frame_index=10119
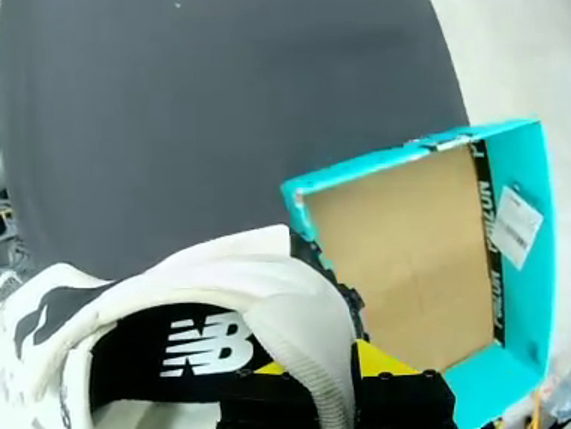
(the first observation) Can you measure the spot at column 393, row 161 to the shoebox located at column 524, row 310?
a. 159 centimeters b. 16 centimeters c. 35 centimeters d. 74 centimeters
c. 35 centimeters
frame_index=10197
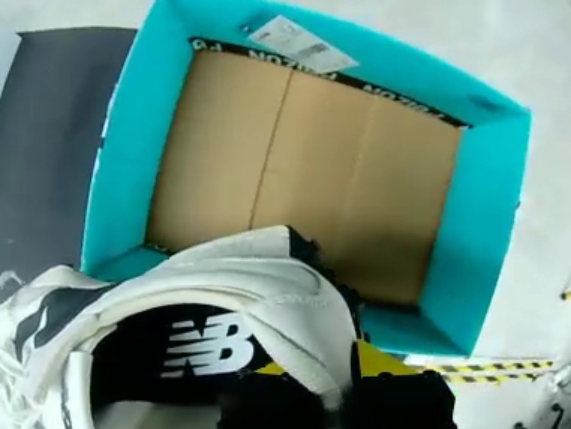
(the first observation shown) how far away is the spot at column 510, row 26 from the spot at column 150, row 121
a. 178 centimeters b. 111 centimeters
a. 178 centimeters
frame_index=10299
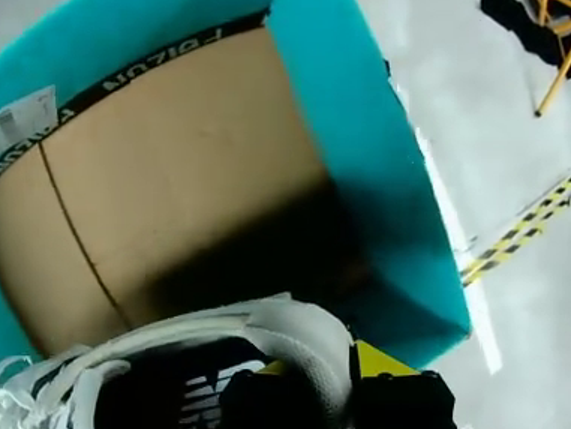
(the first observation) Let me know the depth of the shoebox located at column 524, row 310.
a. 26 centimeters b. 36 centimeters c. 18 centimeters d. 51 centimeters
b. 36 centimeters
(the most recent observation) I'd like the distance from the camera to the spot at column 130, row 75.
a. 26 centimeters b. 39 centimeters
a. 26 centimeters
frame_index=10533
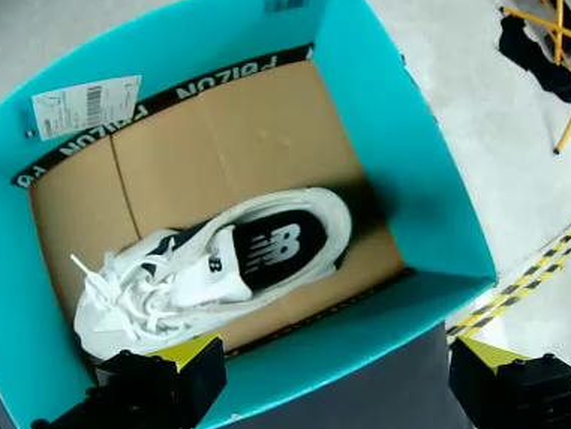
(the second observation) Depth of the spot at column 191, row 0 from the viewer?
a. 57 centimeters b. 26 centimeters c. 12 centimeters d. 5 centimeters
b. 26 centimeters
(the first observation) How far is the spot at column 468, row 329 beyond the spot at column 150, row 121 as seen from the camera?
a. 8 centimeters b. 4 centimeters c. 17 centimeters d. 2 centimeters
a. 8 centimeters
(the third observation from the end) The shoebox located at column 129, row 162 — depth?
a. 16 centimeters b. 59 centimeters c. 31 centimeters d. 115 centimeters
c. 31 centimeters
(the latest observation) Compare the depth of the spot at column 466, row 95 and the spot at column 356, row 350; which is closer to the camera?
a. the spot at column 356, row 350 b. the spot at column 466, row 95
a. the spot at column 356, row 350
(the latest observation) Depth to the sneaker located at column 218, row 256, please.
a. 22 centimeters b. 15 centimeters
a. 22 centimeters
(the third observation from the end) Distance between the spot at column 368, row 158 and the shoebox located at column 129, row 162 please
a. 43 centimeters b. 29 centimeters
b. 29 centimeters
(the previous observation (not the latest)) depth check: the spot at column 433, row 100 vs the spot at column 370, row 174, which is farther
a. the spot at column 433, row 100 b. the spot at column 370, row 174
a. the spot at column 433, row 100
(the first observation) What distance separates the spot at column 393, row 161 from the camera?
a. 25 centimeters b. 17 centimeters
a. 25 centimeters
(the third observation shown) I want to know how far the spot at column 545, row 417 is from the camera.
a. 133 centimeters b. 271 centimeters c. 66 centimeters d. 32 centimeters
a. 133 centimeters
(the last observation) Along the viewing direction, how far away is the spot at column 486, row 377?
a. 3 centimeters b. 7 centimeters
b. 7 centimeters
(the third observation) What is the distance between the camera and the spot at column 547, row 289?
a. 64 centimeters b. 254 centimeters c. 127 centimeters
c. 127 centimeters
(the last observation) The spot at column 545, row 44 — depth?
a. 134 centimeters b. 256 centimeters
a. 134 centimeters
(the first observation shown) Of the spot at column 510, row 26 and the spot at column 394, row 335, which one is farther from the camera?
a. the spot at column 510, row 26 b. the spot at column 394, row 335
a. the spot at column 510, row 26
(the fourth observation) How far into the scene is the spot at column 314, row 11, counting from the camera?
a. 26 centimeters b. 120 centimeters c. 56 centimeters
a. 26 centimeters
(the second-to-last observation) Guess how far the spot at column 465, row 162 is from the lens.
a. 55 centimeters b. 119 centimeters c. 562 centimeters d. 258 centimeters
b. 119 centimeters
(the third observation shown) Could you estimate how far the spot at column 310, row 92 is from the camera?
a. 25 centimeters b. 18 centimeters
a. 25 centimeters
